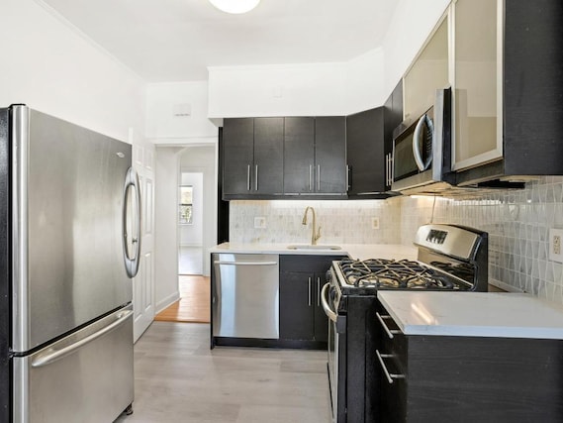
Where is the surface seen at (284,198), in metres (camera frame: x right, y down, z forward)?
(0.03, -0.13, 3.44)

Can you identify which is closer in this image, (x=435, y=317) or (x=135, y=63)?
(x=435, y=317)

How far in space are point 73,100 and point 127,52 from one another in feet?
2.48

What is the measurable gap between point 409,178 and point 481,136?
72cm

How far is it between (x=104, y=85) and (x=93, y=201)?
177 centimetres

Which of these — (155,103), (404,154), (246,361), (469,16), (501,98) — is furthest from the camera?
(155,103)

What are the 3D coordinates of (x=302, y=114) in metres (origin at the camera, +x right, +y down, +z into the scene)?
(0.20, -0.94, 3.41)

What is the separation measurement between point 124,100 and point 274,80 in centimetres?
148

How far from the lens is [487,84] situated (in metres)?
1.09

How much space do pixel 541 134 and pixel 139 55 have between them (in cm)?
326

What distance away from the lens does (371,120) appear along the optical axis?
3.05 meters

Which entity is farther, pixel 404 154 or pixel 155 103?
pixel 155 103

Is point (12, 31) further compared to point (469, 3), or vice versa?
point (12, 31)

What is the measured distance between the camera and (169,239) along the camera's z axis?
14.9 ft

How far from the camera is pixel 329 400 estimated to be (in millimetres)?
2341

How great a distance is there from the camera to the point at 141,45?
3026 millimetres

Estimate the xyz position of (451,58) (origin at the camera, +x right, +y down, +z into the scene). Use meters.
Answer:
(0.66, -0.59, 1.35)

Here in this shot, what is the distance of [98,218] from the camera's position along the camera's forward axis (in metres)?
1.87

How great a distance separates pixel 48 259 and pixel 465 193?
2.03 m

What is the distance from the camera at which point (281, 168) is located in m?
3.42

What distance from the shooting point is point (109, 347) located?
6.46 ft

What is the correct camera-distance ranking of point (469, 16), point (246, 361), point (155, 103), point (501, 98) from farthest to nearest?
point (155, 103) → point (246, 361) → point (469, 16) → point (501, 98)

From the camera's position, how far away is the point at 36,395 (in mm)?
1495
